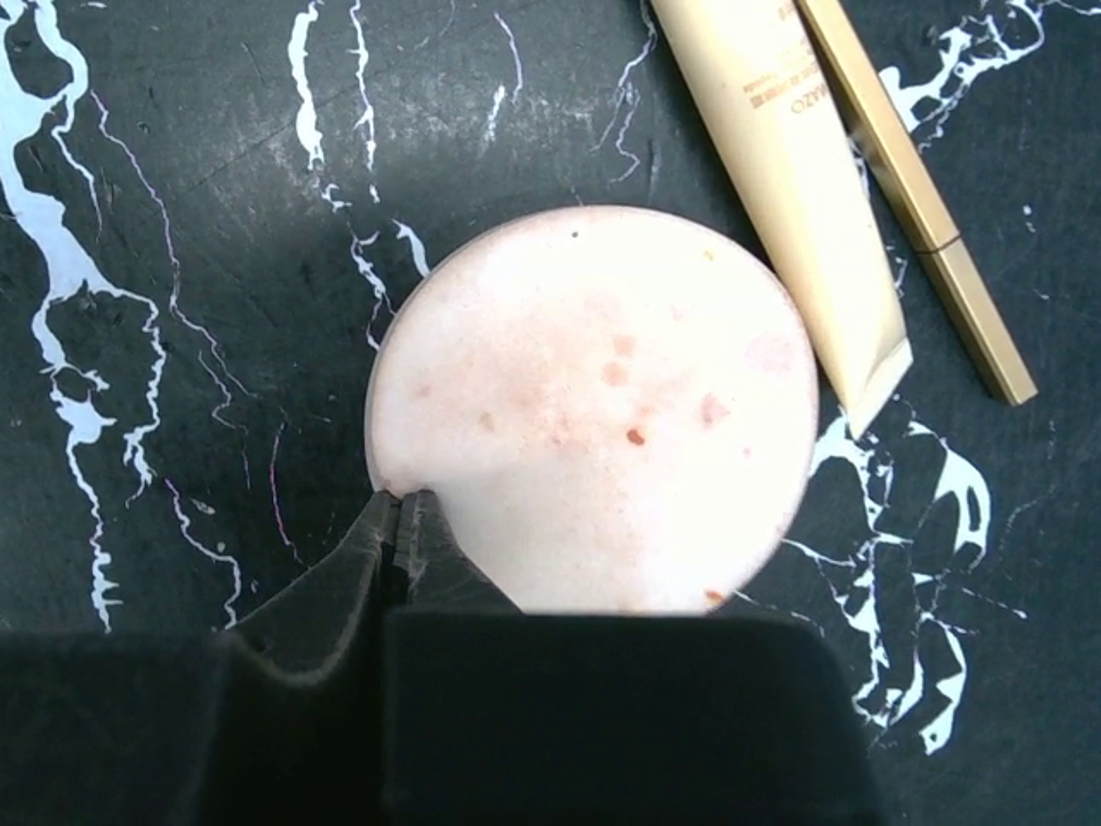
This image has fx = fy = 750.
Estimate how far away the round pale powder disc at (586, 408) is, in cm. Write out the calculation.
Real size ≈ 8.6 cm
Endpoints: (367, 406), (816, 412)
Size in the image = √((816 − 367)² + (412 − 406)²) = 449 px
Distance from the camera = focal length × real size ÷ size in the image = 750 × 8.6 ÷ 449 = 14.4 cm
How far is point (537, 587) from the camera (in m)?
0.145
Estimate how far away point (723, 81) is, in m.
0.128
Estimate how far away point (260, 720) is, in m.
0.045
